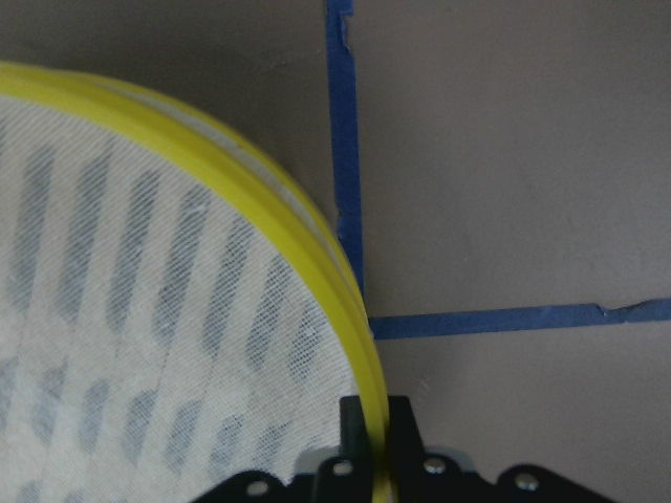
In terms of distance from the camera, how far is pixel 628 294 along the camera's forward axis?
0.20 m

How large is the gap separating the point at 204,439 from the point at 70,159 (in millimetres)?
100

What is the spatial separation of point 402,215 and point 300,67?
0.07m

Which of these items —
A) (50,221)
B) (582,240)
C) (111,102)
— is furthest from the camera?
(582,240)

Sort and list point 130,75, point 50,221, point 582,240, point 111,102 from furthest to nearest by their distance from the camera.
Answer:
1. point 582,240
2. point 130,75
3. point 50,221
4. point 111,102

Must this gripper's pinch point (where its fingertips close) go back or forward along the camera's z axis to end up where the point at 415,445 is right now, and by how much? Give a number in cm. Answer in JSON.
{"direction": "back", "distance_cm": 3.5}

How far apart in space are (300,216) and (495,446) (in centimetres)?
15.7

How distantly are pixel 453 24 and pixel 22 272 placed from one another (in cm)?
16.7

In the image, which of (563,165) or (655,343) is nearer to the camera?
(563,165)

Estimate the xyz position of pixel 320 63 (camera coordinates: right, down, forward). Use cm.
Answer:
(-0.6, -6.7, 17.5)

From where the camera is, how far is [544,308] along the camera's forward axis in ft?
0.66

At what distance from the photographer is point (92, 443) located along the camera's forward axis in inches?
6.79

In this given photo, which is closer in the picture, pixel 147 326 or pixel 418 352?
pixel 147 326

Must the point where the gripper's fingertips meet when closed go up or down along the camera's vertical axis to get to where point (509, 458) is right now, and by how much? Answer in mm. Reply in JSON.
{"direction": "down", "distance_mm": 36}

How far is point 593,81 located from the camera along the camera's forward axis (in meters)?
0.18

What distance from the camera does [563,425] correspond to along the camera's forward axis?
0.22 metres

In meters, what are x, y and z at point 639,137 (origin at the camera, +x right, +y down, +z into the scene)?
(0.116, -0.044, 0.186)

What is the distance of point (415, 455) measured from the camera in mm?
120

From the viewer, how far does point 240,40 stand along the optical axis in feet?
0.56

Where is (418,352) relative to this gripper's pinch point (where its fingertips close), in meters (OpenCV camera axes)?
(0.022, -0.015, 0.044)

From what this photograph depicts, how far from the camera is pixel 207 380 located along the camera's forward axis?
0.535ft

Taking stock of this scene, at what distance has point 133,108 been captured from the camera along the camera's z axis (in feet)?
0.36

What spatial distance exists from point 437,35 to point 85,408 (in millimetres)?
181

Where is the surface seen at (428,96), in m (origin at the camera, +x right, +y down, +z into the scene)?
(0.033, -0.057, 0.179)

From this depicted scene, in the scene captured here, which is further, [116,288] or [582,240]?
[582,240]

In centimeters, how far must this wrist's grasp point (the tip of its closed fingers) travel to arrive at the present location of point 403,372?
4.9

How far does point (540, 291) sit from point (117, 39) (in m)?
0.19
